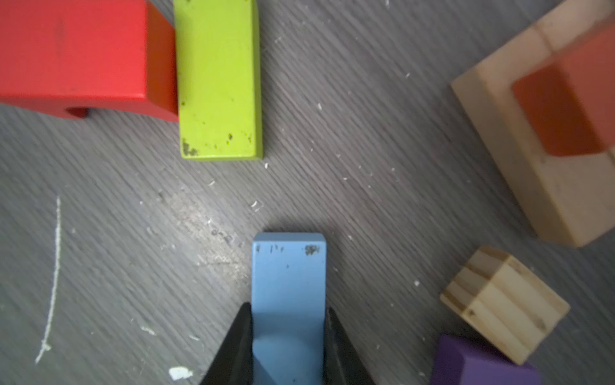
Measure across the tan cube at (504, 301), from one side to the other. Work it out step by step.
Actual size ≈ 2.9 cm
Opposite edges: (479, 332), (530, 271)
Apparent size = sqrt((530 - 479)^2 + (332 - 271)^2) = 80 px
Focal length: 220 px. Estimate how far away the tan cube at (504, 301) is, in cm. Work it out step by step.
Distance from the camera = focal length * actual size / apparent size = 220 * 2.9 / 80 = 8.0 cm
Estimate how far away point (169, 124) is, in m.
0.098
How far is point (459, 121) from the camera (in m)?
0.093
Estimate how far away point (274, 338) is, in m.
0.079
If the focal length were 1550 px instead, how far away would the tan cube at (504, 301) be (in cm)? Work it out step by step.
Distance from the camera = focal length * actual size / apparent size = 1550 * 2.9 / 80 = 56.2 cm
